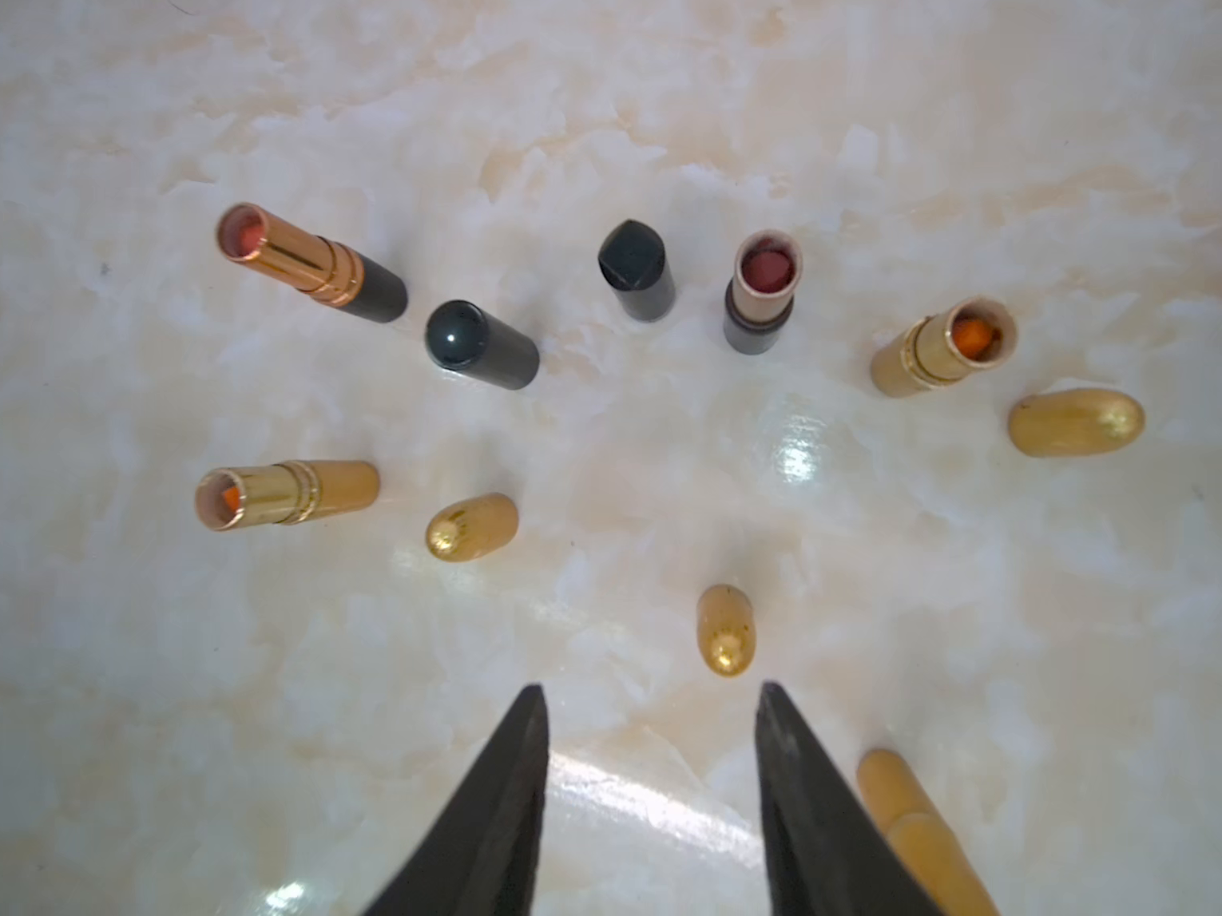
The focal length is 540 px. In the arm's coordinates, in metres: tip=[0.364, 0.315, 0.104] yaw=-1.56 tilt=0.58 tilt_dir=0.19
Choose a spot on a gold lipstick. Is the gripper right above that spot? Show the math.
Gold lipstick: pixel (297, 491)
Where the gripper would land: (684, 608)
Gap right in the picture ≈ -0.117 m
Gap up in the picture ≈ 0.036 m
Picture right, in the arm's axes = (cos(yaw), sin(yaw)) = (cos(-1.56), sin(-1.56)) = (0.011, -1.000)
Picture up, in the arm's axes = (-sin(yaw), cos(yaw)) = (1.000, 0.011)
Move = gap right · picture right + gap up · picture up = -0.117 · (0.011, -1.000) + 0.036 · (1.000, 0.011) = (0.035, 0.117) m
Target = tip + move = (0.364, 0.315) + (0.035, 0.117) = (0.399, 0.432) m
Length of the move = √(0.035² + 0.117²) = 0.122 m
Lined up (within 0.02 m)? 0.122 ≥ 0.02, so no
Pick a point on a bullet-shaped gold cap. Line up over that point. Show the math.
Bullet-shaped gold cap: pixel (473, 525)
Where the gripper would land: (684, 608)
Gap right in the picture ≈ -0.064 m
Gap up in the picture ≈ 0.027 m
Picture right, in the arm's axes = (cos(yaw), sin(yaw)) = (cos(-1.56), sin(-1.56)) = (0.011, -1.000)
Picture up, in the arm's axes = (-sin(yaw), cos(yaw)) = (1.000, 0.011)
Move = gap right · picture right + gap up · picture up = -0.064 · (0.011, -1.000) + 0.027 · (1.000, 0.011) = (0.026, 0.064) m
Target = tip + move = (0.364, 0.315) + (0.026, 0.064) = (0.390, 0.379) m
Length of the move = √(0.026² + 0.064²) = 0.069 m
Lined up before moving (within 0.02 m)? 0.069 ≥ 0.02, so no
